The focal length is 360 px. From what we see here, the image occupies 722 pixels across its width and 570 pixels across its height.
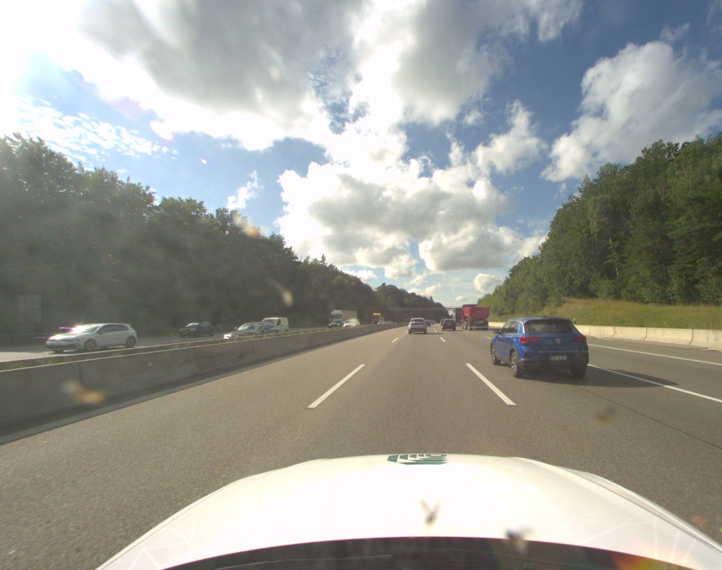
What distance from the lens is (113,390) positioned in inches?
313

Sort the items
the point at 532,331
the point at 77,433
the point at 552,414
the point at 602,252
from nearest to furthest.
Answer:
the point at 552,414 < the point at 77,433 < the point at 532,331 < the point at 602,252

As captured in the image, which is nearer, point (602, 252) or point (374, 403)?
point (374, 403)

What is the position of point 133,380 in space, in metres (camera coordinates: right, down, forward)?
(-4.87, 2.11, 8.61)

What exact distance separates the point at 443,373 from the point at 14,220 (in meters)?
53.5

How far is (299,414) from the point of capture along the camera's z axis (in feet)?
19.7

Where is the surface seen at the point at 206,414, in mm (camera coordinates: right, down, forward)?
(-2464, 2103, 6211)

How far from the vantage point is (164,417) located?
6.19 m

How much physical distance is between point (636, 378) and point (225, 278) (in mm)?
69958

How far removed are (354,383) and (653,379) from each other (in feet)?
23.3

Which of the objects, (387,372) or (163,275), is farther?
(163,275)

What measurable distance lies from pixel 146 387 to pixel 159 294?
170ft

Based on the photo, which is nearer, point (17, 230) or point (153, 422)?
point (153, 422)

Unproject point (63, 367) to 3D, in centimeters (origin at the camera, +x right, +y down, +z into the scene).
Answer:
(-520, 150, 721)

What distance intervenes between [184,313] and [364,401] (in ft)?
205

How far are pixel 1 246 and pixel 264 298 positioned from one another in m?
43.6

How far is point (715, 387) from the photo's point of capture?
6507mm

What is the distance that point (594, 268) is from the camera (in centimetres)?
5412

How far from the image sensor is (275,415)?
5955 millimetres

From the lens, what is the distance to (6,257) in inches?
1612

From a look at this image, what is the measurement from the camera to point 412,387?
7.86m

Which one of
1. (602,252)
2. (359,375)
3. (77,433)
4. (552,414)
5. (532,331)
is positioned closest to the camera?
(552,414)

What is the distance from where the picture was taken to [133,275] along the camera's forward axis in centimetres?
5986
